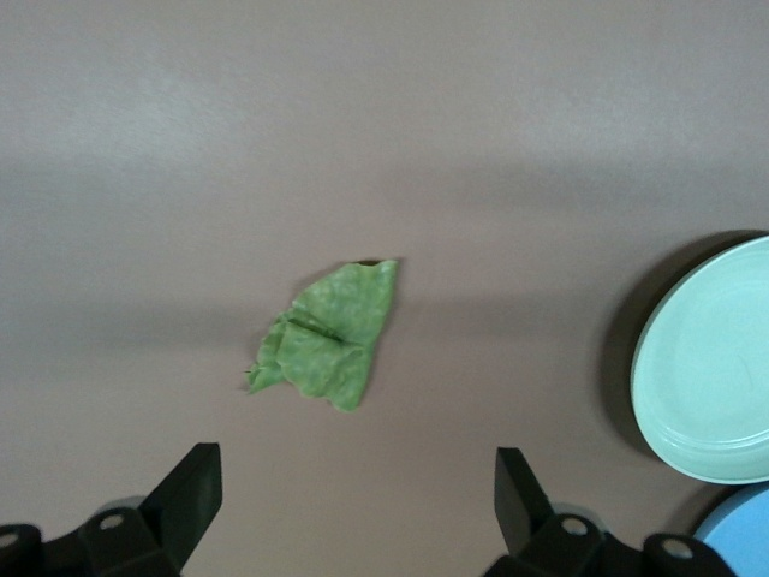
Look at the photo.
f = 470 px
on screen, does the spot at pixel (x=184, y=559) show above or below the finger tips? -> below
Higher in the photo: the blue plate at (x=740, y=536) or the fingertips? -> the fingertips
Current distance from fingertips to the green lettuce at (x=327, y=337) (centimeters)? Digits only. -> 16.7
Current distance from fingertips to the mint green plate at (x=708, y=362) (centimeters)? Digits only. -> 30.6
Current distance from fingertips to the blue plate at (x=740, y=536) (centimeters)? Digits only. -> 41.2
